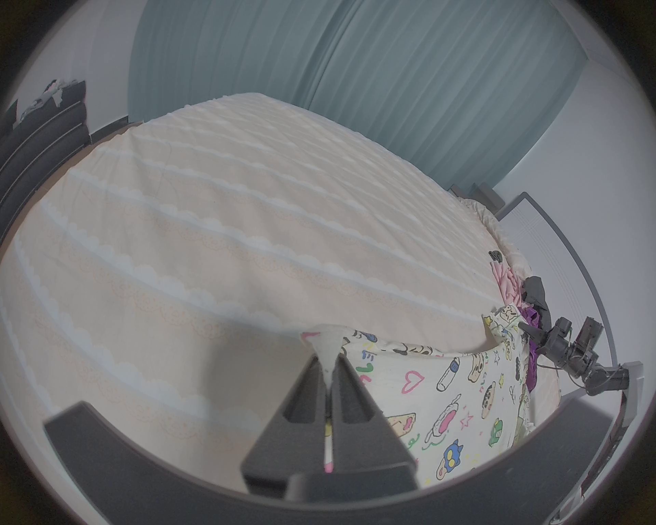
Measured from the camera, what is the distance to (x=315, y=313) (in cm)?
16.0

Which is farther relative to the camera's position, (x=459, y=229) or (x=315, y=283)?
(x=459, y=229)

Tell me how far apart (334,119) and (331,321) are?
1.25 metres

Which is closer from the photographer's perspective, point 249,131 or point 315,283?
point 315,283

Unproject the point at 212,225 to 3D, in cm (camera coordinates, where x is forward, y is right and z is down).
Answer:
(16.6, -12.1, -4.0)

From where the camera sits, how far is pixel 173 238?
13.8cm

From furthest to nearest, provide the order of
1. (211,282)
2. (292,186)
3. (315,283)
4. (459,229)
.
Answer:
(459,229) > (292,186) > (315,283) > (211,282)

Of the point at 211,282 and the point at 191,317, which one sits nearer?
the point at 191,317

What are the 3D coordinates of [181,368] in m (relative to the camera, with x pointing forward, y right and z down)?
(0.091, -0.102, 0.074)

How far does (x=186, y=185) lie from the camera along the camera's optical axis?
0.585 ft

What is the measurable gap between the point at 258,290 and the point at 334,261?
0.09 m

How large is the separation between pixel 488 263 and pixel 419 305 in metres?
0.58

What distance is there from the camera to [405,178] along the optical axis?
59.6 cm

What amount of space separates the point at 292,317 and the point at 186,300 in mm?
90

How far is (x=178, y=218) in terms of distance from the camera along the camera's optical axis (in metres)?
0.15

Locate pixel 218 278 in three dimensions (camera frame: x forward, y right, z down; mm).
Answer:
(140, -95, 14)

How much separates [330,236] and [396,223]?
173mm

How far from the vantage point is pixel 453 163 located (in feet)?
3.57

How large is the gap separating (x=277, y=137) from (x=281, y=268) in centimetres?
36.3

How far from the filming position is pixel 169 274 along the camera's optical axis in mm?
121

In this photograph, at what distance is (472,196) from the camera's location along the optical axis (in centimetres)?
131.7

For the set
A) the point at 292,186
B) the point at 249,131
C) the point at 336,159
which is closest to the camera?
the point at 292,186

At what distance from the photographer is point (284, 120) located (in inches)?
18.54
